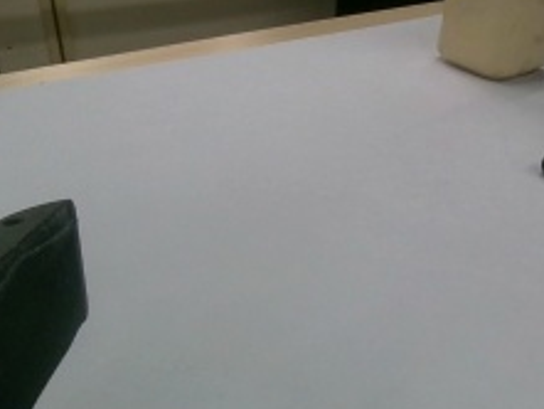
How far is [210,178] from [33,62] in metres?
1.331

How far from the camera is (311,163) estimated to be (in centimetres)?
32.7

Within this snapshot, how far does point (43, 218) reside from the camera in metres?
0.084

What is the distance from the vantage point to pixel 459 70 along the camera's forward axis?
1.542 ft

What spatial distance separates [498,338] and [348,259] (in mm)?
73

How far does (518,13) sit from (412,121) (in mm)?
135

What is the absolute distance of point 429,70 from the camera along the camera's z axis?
1.532 ft

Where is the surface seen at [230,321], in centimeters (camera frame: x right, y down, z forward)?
(-1.7, 4.8, 22.2)

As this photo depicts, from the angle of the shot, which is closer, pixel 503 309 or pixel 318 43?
pixel 503 309

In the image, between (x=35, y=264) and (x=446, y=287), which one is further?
(x=446, y=287)

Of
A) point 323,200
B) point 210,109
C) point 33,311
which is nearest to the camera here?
point 33,311

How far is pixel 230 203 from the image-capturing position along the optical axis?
290 mm

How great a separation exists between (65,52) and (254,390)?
1488 mm

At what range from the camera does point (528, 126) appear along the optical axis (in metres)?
0.380

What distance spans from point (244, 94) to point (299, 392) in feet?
0.871

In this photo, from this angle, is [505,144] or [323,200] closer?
[323,200]

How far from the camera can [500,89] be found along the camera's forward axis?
43.7 centimetres

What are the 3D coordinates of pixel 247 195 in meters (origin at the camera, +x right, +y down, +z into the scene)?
(-0.013, -0.005, 0.297)

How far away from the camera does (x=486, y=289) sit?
0.241 meters

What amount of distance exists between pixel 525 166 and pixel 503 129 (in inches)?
2.05

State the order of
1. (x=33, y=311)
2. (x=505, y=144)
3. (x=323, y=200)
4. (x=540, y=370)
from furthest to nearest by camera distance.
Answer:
(x=505, y=144), (x=323, y=200), (x=540, y=370), (x=33, y=311)

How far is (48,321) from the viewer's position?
81 mm

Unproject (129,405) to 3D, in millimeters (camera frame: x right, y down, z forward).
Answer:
(-50, 70, 189)
